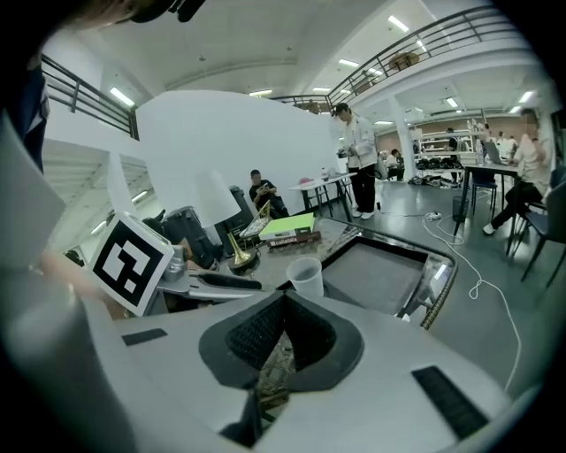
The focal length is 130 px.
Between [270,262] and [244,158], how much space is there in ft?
7.57

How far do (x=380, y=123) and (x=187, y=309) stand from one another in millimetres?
5685

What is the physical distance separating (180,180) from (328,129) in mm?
3403

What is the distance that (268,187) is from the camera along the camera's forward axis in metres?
2.34

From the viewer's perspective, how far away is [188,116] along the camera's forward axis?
67.32 inches

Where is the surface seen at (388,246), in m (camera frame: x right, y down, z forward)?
(0.284, 0.054, 0.306)

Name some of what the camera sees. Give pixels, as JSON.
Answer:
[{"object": "cup", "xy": [305, 276]}]

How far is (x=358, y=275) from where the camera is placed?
0.934ft

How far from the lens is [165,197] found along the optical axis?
1931 mm

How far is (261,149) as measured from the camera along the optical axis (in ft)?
7.56

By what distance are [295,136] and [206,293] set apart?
3.10 meters

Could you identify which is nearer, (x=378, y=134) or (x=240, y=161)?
(x=240, y=161)

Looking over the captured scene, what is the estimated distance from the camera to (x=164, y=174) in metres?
1.83

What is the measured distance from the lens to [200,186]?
1.292ft

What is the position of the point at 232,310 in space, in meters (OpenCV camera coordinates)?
(-0.030, 0.049, 0.068)

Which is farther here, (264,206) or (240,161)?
(240,161)

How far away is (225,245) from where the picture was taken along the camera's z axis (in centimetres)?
191.6

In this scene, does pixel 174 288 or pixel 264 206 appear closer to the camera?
pixel 174 288
